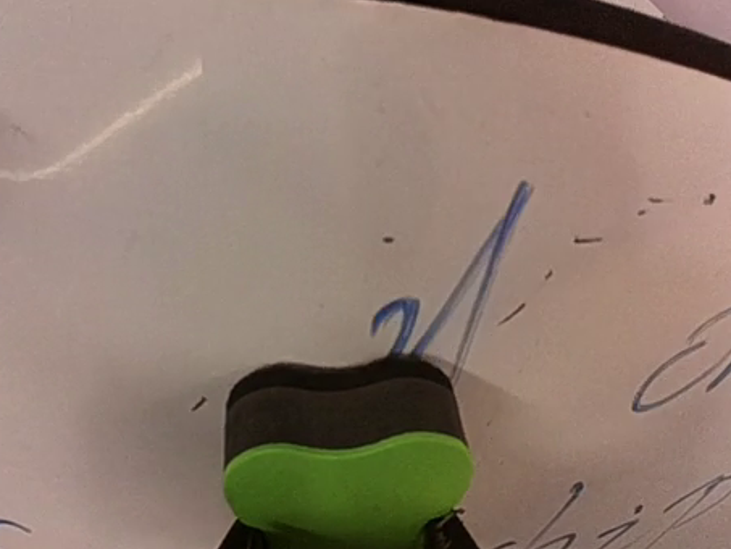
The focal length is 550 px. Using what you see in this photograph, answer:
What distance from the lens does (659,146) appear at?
0.075m

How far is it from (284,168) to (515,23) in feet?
0.117

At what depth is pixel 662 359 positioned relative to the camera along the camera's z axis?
10.3 cm

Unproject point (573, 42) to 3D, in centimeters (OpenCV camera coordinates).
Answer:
(2.8, -3.0, 6.5)

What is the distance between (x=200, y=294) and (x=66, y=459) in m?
0.054

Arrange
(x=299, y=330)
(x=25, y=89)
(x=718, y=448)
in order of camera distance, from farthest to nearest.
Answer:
(x=718, y=448), (x=299, y=330), (x=25, y=89)

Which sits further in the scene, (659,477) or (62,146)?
(659,477)

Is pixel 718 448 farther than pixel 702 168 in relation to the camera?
Yes

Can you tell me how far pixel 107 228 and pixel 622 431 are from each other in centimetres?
11.4

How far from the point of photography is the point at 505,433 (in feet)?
0.354

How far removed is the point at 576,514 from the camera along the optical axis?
13.6 cm

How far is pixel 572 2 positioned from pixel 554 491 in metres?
0.112

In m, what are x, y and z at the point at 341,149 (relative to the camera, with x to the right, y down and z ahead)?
(-0.003, -0.016, 0.070)

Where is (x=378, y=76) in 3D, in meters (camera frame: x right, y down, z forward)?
(0.002, -0.025, 0.065)

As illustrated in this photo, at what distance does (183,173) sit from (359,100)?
25 mm

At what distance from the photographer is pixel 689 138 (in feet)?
0.247

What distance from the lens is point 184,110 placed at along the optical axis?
6.5 cm

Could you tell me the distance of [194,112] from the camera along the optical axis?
0.213 feet

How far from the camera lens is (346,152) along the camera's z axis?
0.231 ft

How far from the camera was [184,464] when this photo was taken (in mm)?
101

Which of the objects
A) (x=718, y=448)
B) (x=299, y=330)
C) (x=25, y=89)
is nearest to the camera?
(x=25, y=89)

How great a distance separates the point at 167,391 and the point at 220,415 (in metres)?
0.011

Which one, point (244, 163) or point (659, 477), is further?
point (659, 477)
